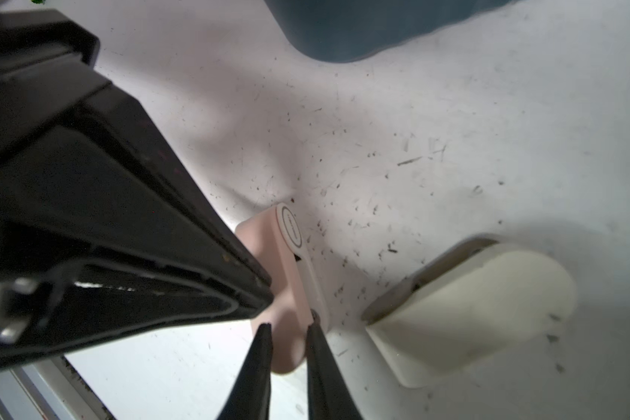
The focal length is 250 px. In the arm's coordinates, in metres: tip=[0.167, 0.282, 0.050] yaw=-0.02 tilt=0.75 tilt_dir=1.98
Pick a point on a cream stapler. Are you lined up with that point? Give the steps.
Cream stapler: pixel (476, 305)
Going straight down, the gripper lands at: (286, 335)
Error right in the picture ≈ 0.063 m
Error up in the picture ≈ 0.013 m
Picture right, in the arm's axes = (cos(yaw), sin(yaw)) = (cos(-0.02), sin(-0.02)) = (1.000, -0.020)
Picture up, in the arm's axes = (-sin(yaw), cos(yaw)) = (0.020, 1.000)
Move = error right * picture right + error up * picture up = 0.063 * (1.000, -0.020) + 0.013 * (0.020, 1.000) = (0.063, 0.012) m
Goal = tip + move = (0.167, 0.282) + (0.063, 0.012) = (0.230, 0.294) m
Length of the move = sqrt(0.063^2 + 0.012^2) = 0.064 m
Lined up (within 0.02 m)? 0.064 >= 0.02, so no
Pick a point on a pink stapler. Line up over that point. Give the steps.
Pink stapler: pixel (287, 274)
Going straight down, the gripper lands at: (286, 335)
Error right in the picture ≈ -0.001 m
Error up in the picture ≈ 0.020 m
Picture right, in the arm's axes = (cos(yaw), sin(yaw)) = (cos(-0.02), sin(-0.02)) = (1.000, -0.020)
Picture up, in the arm's axes = (-sin(yaw), cos(yaw)) = (0.020, 1.000)
Move = error right * picture right + error up * picture up = -0.001 * (1.000, -0.020) + 0.020 * (0.020, 1.000) = (-0.001, 0.020) m
Goal = tip + move = (0.167, 0.282) + (-0.001, 0.020) = (0.166, 0.302) m
Length of the move = sqrt((-0.001)^2 + 0.020^2) = 0.02002 m
Lined up already (within 0.02 m)? 0.02002 >= 0.02, so no
